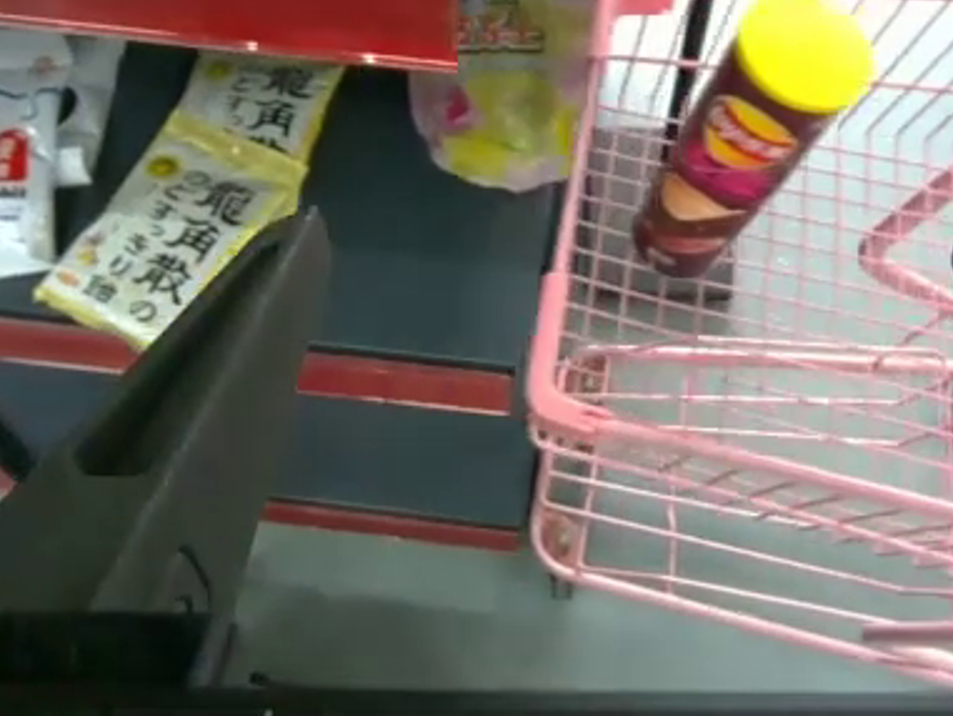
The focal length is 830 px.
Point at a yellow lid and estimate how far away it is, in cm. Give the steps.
Location: (804, 43)
Endpoints: (744, 16), (863, 89)
Apparent span = √((863 − 744)² + (89 − 16)²) = 140 px
Actual span ≈ 6.6 cm
Depth = focal length × actual span ÷ apparent span = 830 × 6.6 ÷ 140 = 39.1 cm
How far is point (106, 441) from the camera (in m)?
0.08
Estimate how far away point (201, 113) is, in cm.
69.9
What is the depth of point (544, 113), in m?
0.64
